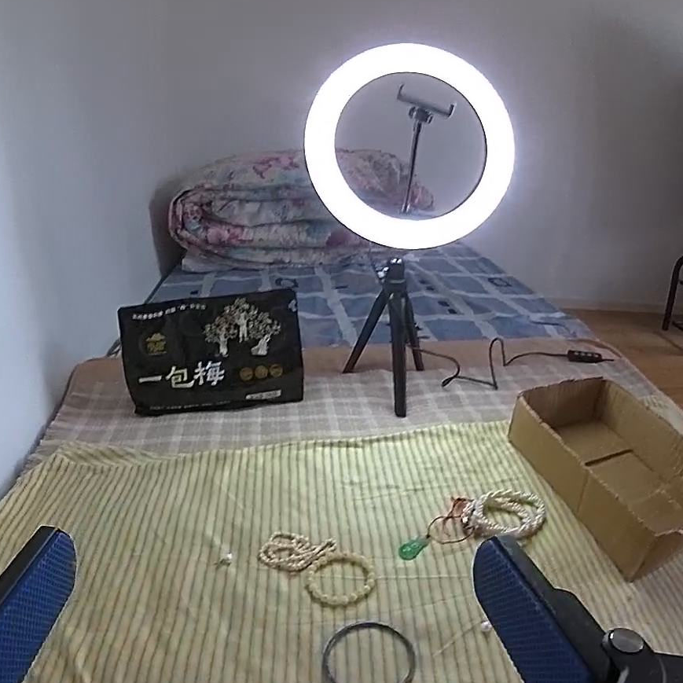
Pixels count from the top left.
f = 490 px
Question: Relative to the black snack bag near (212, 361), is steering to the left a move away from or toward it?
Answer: toward

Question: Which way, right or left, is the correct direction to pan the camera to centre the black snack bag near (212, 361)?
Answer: left

